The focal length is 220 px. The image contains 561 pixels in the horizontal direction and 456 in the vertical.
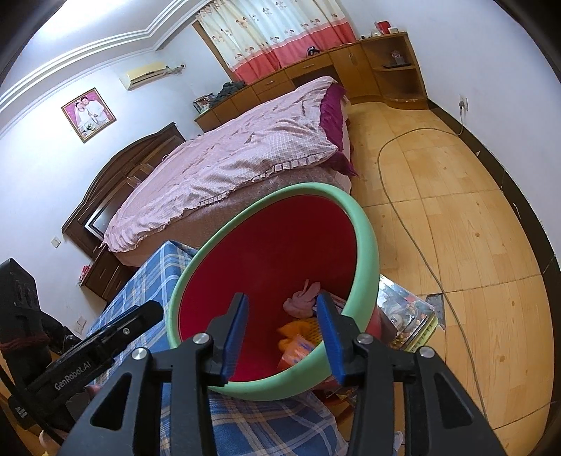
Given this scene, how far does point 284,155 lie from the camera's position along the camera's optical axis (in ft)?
1.946

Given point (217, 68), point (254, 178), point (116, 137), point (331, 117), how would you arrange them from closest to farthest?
point (254, 178), point (331, 117), point (116, 137), point (217, 68)

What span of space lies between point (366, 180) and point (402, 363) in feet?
4.056

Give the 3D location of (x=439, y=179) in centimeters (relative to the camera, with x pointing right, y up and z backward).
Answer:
(83.3, 33.9, -87.6)

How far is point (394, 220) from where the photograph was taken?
0.873m

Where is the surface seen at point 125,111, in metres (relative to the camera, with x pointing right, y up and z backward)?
(-2.035, 1.735, -1.845)

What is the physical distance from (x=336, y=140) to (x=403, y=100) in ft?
5.008

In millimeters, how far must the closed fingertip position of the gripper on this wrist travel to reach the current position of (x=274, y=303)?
283

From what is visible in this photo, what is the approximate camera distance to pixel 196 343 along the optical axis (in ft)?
0.240

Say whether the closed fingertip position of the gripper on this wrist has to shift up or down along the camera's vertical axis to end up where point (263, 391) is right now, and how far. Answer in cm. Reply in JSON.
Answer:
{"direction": "down", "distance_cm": 7.0}

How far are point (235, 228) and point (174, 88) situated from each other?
3.755 m

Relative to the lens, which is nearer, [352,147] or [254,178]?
[254,178]

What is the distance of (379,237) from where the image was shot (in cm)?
85.8

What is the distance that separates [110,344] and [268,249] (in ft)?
0.866

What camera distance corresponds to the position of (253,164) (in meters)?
0.651

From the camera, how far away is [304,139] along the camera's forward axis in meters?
0.584

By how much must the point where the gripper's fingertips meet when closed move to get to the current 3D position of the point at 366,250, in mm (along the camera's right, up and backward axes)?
(63, 32, -23)

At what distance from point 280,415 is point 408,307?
0.278 metres

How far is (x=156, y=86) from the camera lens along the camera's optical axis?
7.293ft

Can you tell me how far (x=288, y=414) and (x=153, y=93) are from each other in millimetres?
3690

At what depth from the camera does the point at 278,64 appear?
2.224 meters

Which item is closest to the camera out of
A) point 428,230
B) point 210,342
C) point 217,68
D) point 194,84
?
point 210,342

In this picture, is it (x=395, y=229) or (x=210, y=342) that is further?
(x=395, y=229)

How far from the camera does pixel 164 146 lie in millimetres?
2350

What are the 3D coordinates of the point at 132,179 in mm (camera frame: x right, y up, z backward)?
(-1692, 735, -1948)

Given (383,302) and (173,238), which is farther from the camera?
(173,238)

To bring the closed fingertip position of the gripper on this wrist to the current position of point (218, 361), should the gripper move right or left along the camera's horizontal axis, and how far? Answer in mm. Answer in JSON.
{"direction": "left", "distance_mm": 25}
